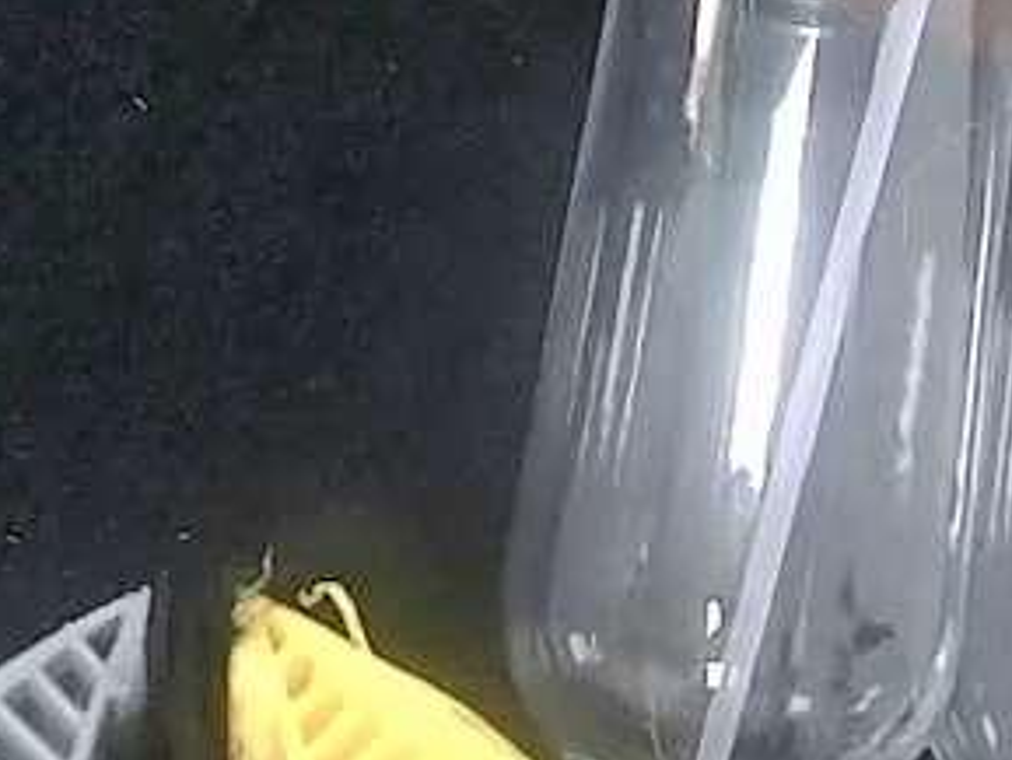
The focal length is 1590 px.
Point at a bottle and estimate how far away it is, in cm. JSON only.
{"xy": [740, 485], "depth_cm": 14.1}
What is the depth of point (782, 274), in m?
0.146
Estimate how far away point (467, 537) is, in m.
0.169
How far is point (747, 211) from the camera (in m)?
0.149
